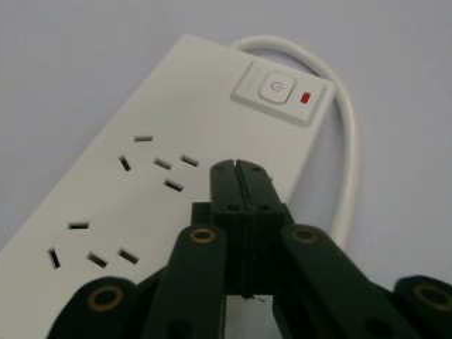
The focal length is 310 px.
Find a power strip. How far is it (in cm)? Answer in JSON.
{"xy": [221, 106], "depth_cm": 14.1}
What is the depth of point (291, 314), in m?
0.069
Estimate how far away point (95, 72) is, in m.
0.190
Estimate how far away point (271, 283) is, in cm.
7.8
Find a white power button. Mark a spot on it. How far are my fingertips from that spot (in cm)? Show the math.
Where the fingertips would meet: at (229, 187), depth: about 11.2 cm
White power button: at (280, 82), depth: about 14.4 cm
Forward = object depth - fingertip depth = 14.4 - 11.2 = 3.2 cm
Right of the fingertips: about 2.7 cm
Down from the fingertips: about -4.7 cm
Total distance = sqrt(forward^2 + right^2 + down^2) = sqrt(3.2^2 + 2.7^2 + (-4.7)^2) = 6.3 cm
